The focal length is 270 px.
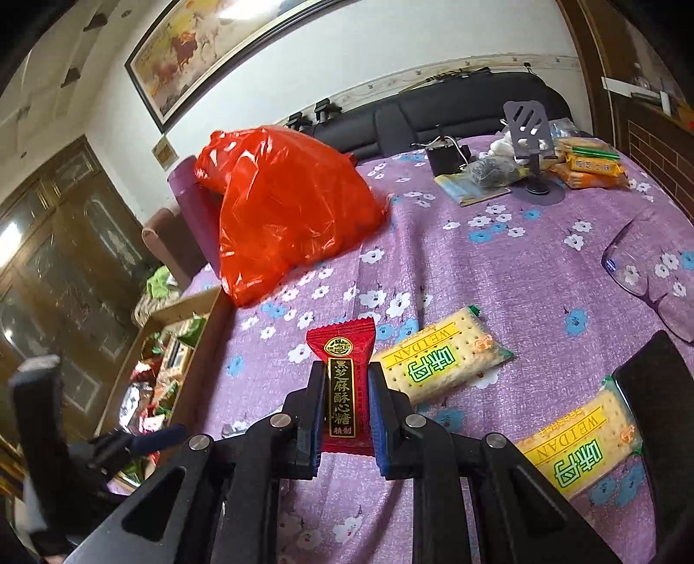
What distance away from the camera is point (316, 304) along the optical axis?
29.3cm

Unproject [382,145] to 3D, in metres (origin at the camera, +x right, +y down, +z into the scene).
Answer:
(0.214, -0.821, 1.245)

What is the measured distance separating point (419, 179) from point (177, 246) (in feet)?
4.570

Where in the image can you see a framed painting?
(210, 47)

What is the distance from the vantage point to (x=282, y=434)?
70mm

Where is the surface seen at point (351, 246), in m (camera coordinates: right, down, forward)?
(0.012, -0.068, 0.339)

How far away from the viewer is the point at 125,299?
100.07 inches

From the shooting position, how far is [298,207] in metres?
0.311

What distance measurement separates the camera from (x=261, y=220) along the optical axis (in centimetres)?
30.8

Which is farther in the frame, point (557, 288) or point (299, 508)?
point (557, 288)

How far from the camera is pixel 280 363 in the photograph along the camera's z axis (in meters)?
0.255

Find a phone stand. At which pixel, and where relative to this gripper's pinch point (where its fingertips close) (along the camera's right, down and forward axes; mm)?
(533, 143), offset (241, -233, 101)

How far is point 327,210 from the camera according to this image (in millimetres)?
315

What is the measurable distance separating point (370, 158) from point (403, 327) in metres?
1.362

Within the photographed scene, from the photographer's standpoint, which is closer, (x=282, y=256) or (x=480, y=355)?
(x=480, y=355)

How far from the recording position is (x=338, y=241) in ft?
1.081

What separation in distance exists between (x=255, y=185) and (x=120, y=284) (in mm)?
3456

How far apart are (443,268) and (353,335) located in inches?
6.14

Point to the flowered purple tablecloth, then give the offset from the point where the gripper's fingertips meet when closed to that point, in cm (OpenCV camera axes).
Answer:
(499,268), offset (14.4, -6.5, 8.7)
